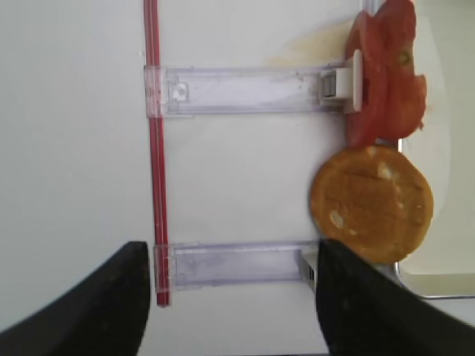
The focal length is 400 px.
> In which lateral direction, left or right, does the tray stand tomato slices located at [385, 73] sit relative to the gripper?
right
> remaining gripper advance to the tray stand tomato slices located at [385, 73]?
15.9 centimetres
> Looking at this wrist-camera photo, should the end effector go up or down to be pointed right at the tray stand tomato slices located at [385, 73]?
up
